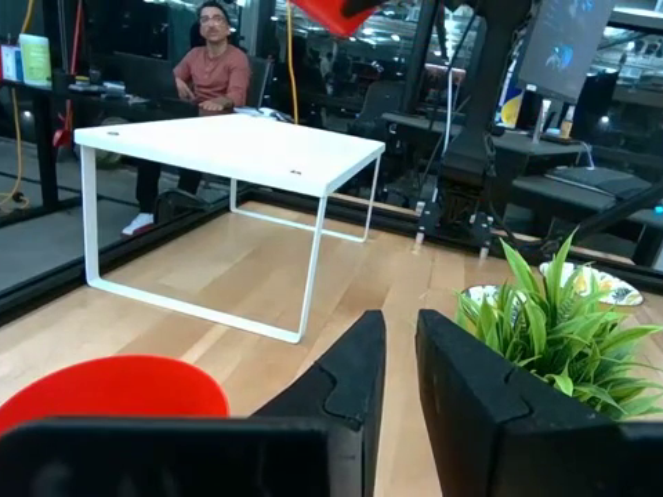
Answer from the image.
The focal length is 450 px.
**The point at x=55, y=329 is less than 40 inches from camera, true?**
Yes.

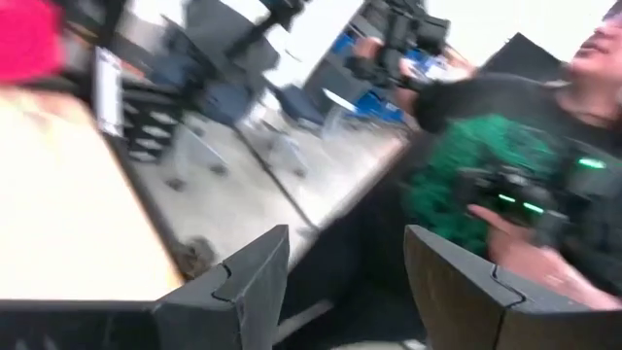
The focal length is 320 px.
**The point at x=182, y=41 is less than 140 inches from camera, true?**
Yes.

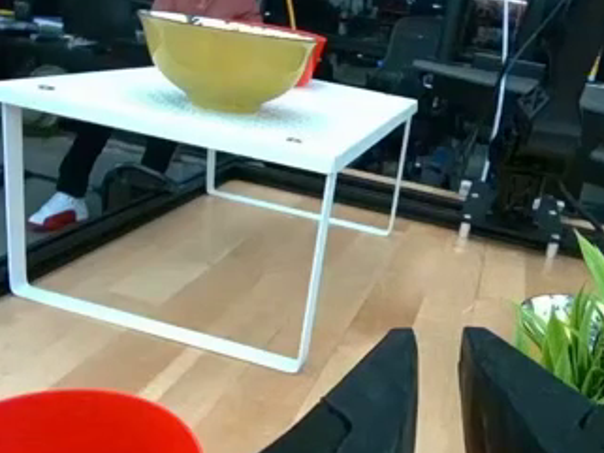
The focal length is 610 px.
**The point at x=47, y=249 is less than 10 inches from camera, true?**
No.

